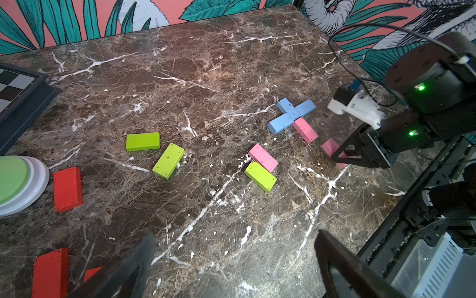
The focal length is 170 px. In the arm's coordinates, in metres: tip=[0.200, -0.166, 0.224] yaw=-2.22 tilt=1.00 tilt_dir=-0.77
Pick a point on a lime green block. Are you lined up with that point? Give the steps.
Lime green block: pixel (260, 176)
Where the gripper would land if lowered vertically: (211, 243)
Gap right in the picture ≈ 0.088 m
Gap up in the picture ≈ 0.109 m
Picture right, in the arm's axes = (cos(yaw), sin(yaw)) = (cos(-2.22), sin(-2.22)) = (-0.605, -0.797)
Picture up, in the arm's axes = (-sin(yaw), cos(yaw)) = (0.797, -0.605)
Move = gap right × picture right + gap up × picture up = 0.088 × (-0.605, -0.797) + 0.109 × (0.797, -0.605) = (0.034, -0.136) m
New position = tip + move = (0.200, -0.166) + (0.034, -0.136) = (0.234, -0.302) m
Length of the move = √(0.034² + (-0.136)²) = 0.140 m
Lined up (within 0.02 m)? 0.140 ≥ 0.02, so no
